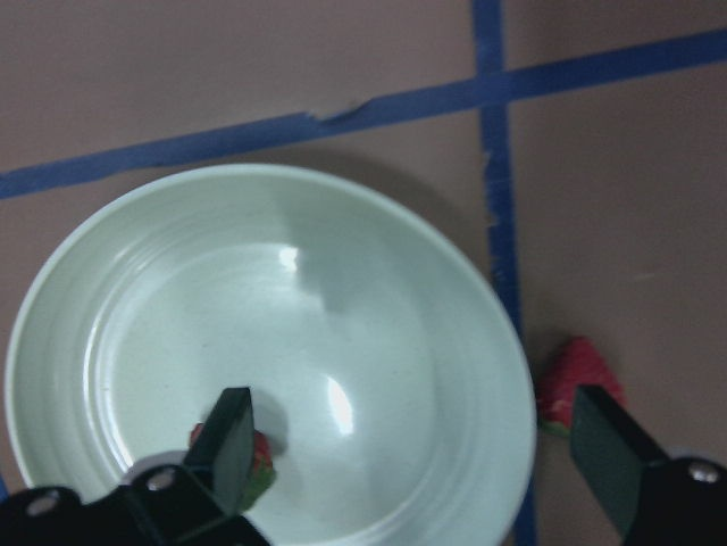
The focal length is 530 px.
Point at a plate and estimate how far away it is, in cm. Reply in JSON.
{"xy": [285, 188], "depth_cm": 17.6}
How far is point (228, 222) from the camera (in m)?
0.187
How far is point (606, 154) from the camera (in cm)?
18.1
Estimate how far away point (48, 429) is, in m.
0.209
